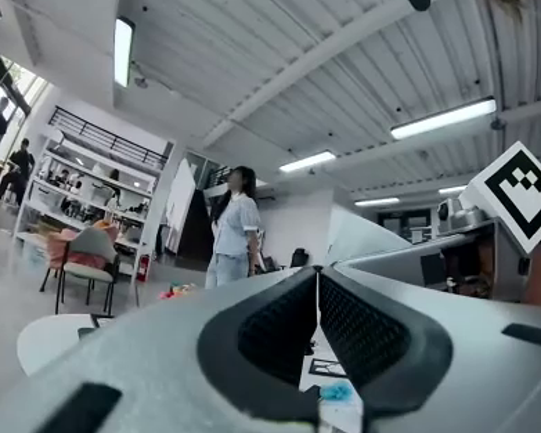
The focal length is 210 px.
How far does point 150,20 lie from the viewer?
155.6cm

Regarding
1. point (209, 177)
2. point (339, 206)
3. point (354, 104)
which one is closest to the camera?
point (354, 104)

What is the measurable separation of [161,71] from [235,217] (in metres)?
2.46

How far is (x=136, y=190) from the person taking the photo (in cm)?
331.5

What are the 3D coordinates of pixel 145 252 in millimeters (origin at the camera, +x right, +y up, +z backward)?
(-2134, -675, -3540)

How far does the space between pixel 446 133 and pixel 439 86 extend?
1002mm

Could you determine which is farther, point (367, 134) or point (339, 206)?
point (339, 206)

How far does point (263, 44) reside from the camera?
1.71 m

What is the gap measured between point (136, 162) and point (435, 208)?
23.099 feet

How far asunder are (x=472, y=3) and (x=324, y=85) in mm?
1741

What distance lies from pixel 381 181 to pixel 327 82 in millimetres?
3361

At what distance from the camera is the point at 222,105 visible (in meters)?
2.96

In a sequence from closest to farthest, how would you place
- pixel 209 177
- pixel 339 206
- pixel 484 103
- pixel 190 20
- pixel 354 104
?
pixel 484 103 → pixel 190 20 → pixel 354 104 → pixel 339 206 → pixel 209 177

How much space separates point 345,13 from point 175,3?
166.8 cm

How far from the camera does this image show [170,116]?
3583 mm

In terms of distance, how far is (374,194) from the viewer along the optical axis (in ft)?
16.39

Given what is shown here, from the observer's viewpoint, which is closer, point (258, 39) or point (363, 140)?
point (258, 39)

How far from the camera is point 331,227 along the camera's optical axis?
517.5 cm

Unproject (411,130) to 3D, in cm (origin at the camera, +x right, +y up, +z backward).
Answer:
(159.9, 93.4, -187.8)

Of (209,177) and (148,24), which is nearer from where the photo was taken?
(148,24)

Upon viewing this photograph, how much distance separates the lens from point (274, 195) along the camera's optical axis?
6.62 metres

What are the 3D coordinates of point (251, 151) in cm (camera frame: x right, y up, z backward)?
(-44.3, 136.3, -433.3)

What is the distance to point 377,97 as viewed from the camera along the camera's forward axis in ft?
6.65
